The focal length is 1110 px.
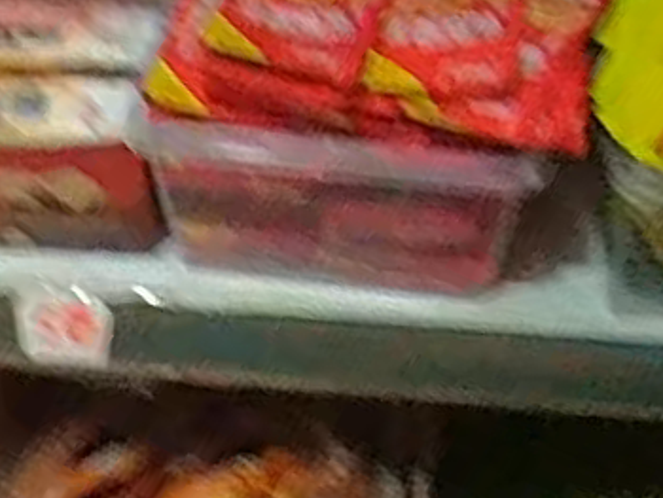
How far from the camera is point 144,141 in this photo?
48.2cm

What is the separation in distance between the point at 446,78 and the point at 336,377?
0.151 meters

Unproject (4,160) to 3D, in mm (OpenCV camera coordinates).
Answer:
(-152, -41, 511)

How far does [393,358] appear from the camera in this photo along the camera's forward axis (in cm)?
51.8

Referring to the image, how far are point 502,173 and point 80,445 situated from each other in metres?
0.317

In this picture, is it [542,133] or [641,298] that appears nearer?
[542,133]

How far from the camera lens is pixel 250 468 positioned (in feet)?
2.149

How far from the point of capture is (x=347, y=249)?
530 millimetres

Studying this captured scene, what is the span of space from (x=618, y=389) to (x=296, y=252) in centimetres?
16.4

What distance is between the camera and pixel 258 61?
46.2cm

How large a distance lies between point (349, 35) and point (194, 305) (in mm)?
142

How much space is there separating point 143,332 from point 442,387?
144 mm

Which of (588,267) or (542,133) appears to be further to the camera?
(588,267)

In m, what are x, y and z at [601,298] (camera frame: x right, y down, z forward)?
(0.129, 0.024, 0.537)

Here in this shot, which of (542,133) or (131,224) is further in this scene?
(131,224)

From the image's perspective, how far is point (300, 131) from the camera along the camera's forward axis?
1.542 feet

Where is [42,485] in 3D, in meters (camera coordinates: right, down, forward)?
(-0.164, 0.134, 0.617)

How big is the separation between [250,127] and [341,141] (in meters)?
0.039

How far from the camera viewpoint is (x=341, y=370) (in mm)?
523

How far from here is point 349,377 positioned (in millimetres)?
526

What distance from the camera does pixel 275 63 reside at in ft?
1.524
